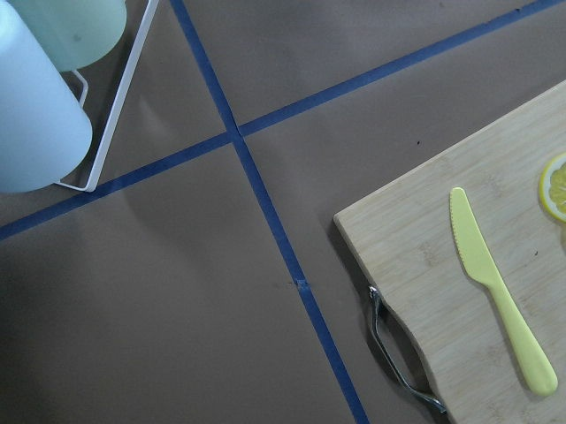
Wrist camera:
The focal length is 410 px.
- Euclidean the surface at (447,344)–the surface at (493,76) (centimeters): 23
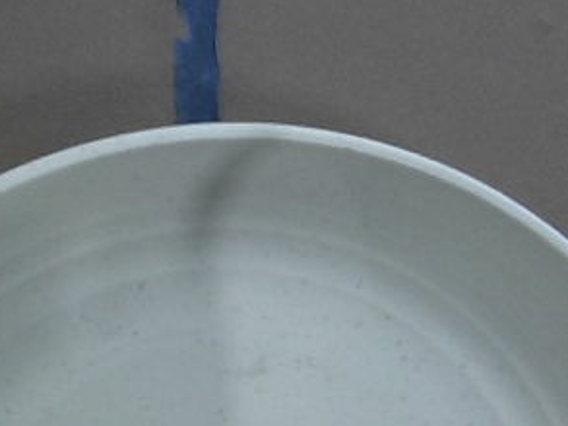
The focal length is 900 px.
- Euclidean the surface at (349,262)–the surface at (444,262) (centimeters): 2
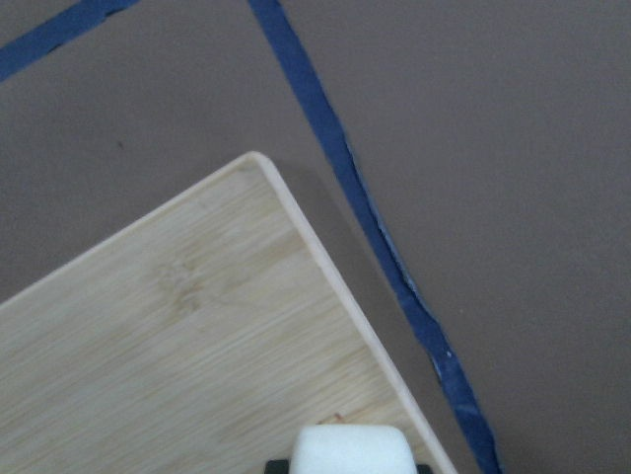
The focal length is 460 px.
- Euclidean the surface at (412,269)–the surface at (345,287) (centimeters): 3
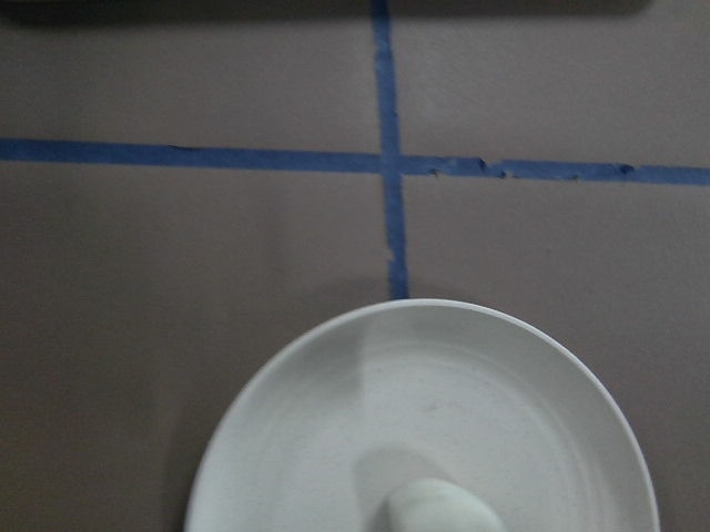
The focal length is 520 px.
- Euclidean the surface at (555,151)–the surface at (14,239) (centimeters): 26
